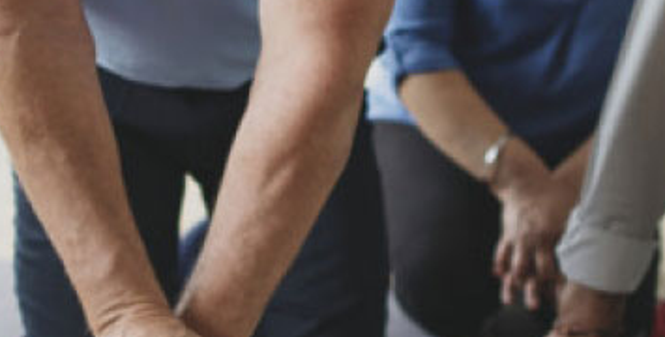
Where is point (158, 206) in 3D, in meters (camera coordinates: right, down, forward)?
(-0.23, 0.05, 1.78)

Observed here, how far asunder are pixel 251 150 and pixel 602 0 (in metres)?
0.84

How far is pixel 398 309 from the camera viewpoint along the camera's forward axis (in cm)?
227

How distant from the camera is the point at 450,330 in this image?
2.14m

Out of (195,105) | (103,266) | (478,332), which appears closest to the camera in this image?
(103,266)

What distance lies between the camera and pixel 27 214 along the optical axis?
68.7 inches

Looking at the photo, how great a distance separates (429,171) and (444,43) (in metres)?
0.24

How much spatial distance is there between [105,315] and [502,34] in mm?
982

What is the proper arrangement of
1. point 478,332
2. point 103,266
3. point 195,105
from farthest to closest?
point 478,332
point 195,105
point 103,266

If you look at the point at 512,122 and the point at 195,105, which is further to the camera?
the point at 512,122

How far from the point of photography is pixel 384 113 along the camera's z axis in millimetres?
2324

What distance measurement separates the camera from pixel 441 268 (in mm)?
2122

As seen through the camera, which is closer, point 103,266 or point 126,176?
point 103,266

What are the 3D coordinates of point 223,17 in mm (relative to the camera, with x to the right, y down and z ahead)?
(-133, -184, 1639)

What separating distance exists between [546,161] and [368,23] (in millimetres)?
836

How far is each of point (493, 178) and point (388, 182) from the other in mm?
260

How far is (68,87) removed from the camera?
1429 mm

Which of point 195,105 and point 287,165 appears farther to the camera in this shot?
point 195,105

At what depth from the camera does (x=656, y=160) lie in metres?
1.71

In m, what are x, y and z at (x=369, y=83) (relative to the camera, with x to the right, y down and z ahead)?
(0.07, -0.17, 2.66)

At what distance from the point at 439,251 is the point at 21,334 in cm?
67

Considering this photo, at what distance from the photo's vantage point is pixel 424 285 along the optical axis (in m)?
2.14

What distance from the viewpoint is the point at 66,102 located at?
143 cm
